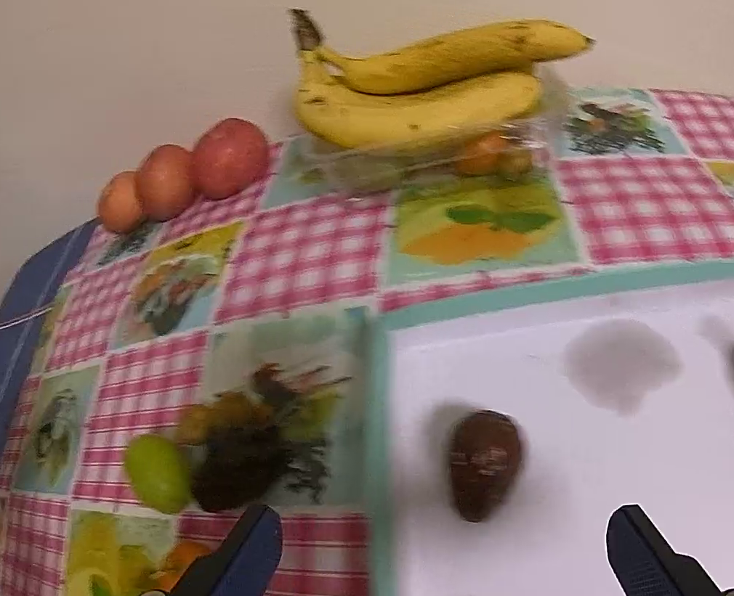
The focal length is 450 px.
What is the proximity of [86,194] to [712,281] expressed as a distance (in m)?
0.703

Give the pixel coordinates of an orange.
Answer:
(181, 557)

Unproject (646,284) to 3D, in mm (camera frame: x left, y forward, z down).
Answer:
(-137, 191, -12)

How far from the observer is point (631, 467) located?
0.158 meters

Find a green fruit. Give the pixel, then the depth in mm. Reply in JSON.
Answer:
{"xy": [155, 472], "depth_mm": 210}

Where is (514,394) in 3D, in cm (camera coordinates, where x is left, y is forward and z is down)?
(-6.9, 19.9, 4.5)

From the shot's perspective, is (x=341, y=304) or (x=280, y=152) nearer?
(x=341, y=304)

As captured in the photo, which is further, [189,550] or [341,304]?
[341,304]

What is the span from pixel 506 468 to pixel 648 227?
0.182 m

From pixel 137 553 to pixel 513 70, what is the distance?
413mm

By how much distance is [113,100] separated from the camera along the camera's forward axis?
44.3cm

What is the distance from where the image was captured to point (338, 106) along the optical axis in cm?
28.8

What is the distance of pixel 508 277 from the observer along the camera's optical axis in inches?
9.49

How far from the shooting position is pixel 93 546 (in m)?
0.232

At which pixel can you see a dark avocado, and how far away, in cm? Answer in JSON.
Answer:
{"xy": [232, 474], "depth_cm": 20.0}

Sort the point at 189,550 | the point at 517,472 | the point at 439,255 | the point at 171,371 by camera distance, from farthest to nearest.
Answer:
the point at 171,371, the point at 439,255, the point at 189,550, the point at 517,472

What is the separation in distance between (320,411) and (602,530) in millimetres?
155

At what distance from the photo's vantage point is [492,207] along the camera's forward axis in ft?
0.944

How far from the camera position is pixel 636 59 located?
1.098 ft

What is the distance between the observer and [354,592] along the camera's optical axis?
6.68 inches
